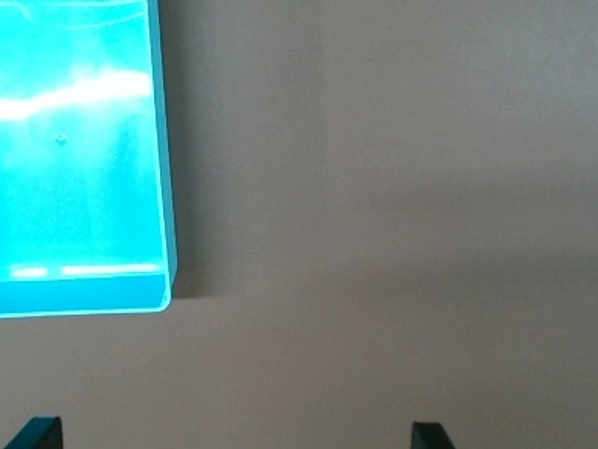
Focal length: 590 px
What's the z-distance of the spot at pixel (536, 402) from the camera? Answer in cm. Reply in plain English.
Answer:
In camera coordinates, the spot at pixel (536, 402) has a depth of 67.4 centimeters.
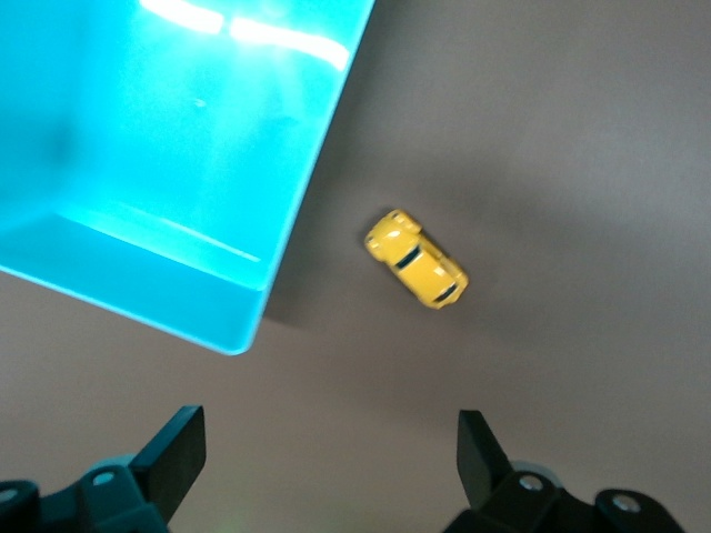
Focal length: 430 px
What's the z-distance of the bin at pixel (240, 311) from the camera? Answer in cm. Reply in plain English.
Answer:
In camera coordinates, the bin at pixel (240, 311) has a depth of 39.3 centimeters.
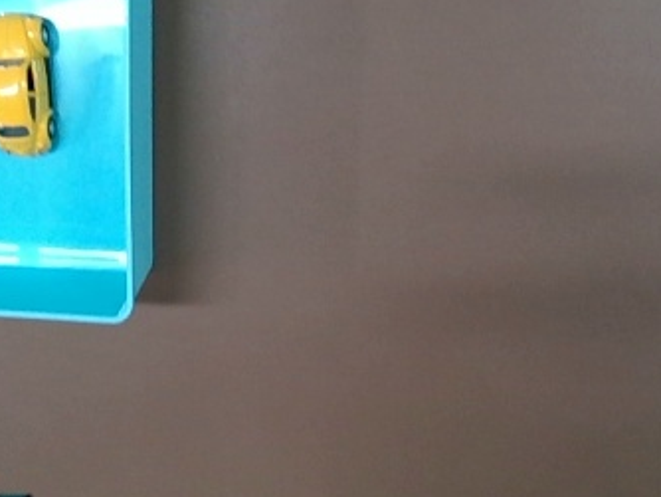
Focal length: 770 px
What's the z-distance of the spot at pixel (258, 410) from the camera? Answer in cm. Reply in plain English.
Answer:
In camera coordinates, the spot at pixel (258, 410) has a depth of 64.2 centimeters.
